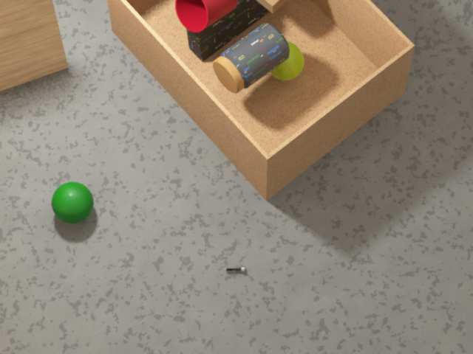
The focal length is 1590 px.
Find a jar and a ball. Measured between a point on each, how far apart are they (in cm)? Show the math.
Jar: pixel (251, 58), depth ~ 249.5 cm
Ball: pixel (72, 202), depth ~ 248.0 cm
Offset in the image plane ~ 36.0 cm
Depth offset = 249.5 - 248.0 = 1.5 cm
Distance = sqrt(offset in the image plane**2 + depth offset**2) = sqrt(36.0**2 + 1.5**2) = 36.0 cm
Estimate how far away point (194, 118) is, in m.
2.586
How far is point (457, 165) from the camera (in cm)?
256.9
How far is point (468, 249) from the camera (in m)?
2.514
